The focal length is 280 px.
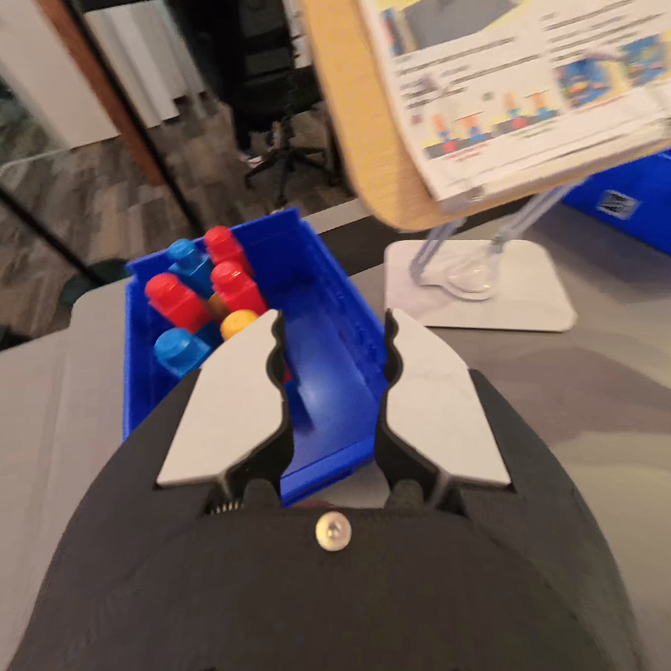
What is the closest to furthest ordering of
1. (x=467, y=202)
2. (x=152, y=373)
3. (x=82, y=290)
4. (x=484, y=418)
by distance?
(x=484, y=418) < (x=467, y=202) < (x=152, y=373) < (x=82, y=290)

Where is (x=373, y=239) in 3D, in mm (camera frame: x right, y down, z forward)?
(63, -158, 466)

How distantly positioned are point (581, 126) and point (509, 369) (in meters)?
0.224

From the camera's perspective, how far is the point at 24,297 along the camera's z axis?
5.179ft

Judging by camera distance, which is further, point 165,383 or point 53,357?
point 53,357

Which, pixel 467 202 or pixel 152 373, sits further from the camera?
pixel 152 373

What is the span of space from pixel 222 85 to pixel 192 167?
0.949m

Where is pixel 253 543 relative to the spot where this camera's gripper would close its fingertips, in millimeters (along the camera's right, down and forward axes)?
(-14, 45, -95)

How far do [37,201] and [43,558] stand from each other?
3.147m

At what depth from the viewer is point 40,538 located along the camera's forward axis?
0.268 m

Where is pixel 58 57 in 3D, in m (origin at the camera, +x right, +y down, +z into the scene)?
(-2.349, -2.361, 2.388)

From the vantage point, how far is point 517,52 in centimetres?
21.9

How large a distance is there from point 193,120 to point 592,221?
150.18 inches

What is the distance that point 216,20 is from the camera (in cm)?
144.6

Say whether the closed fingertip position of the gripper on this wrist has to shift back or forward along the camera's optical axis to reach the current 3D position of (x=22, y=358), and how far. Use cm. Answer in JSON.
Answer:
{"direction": "forward", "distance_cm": 30.7}

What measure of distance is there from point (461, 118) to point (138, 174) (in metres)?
3.010

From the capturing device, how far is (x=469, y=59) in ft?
0.697

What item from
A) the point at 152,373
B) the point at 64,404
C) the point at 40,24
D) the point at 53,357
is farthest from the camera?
the point at 40,24

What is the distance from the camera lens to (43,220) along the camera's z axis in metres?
2.055

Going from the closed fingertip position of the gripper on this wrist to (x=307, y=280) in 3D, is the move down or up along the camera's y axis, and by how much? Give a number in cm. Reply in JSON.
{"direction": "up", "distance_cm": 7.1}

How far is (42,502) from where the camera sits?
32.2cm

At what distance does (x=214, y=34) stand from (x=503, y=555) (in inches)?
88.94

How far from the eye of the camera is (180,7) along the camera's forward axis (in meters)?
1.419

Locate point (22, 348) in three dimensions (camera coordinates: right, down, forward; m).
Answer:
(-0.512, 0.022, 0.461)

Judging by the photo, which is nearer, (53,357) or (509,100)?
(509,100)

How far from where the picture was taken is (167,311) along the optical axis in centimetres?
25.4

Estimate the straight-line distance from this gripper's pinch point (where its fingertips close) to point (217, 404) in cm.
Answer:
7.8
